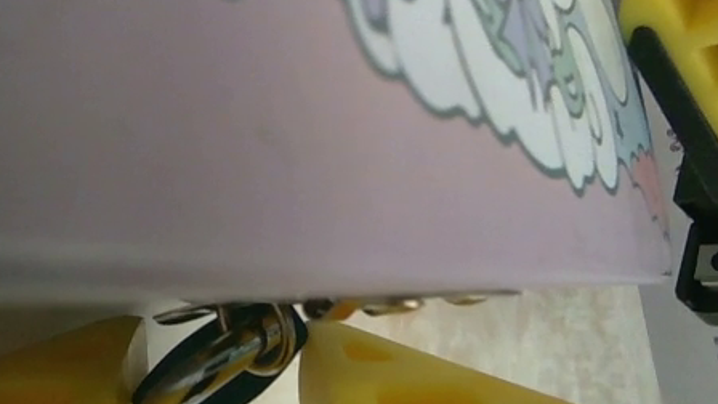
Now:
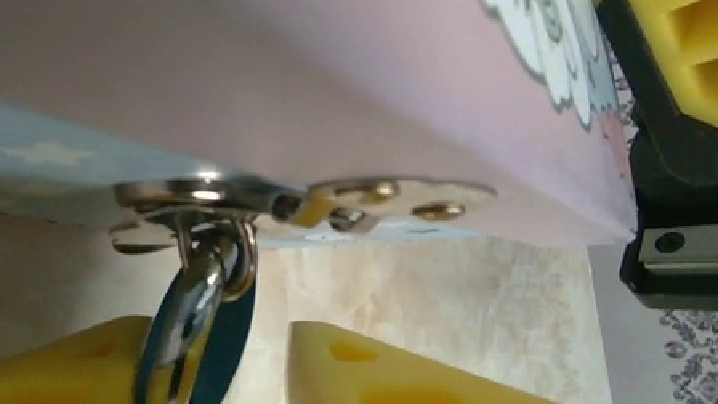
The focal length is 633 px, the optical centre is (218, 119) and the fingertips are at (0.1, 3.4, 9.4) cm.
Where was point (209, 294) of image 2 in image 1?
[245, 348]
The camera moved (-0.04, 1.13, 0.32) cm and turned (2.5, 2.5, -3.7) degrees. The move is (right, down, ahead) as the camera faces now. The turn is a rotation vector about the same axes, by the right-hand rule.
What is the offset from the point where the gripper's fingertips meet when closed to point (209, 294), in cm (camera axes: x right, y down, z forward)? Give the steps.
In image 1: (245, 348)
Lens distortion: small
Corrected for the turn = (245, 348) rotated by (-2.5, -2.5, 3.7) degrees = (202, 380)
Shift in y = 380 - 294 = 86 px
Pixels from centre = 380 - 119 = 261 px
Depth = (focal length · move down - pixels from centre · move ahead) / shift = (633 · 1.13 - 261 · 0.32) / 86 = (715.29 - 83.52) / 86 = 631.77 / 86 = 7.3 cm
Right of the camera = (x - centre x) · depth / focal length = (209 - 218) · 7.3 / 633 = -0.1 cm
Down from the camera = (y - centre y) · depth / focal length = (294 - 119) · 7.3 / 633 = 2.0 cm
Offset = (right, down, depth) - fingertips = (-0.1, 2.0, 7.3) - (0.1, 3.4, 9.4) = (-0.2, -1.4, -2.1) cm
Between the fingers? no
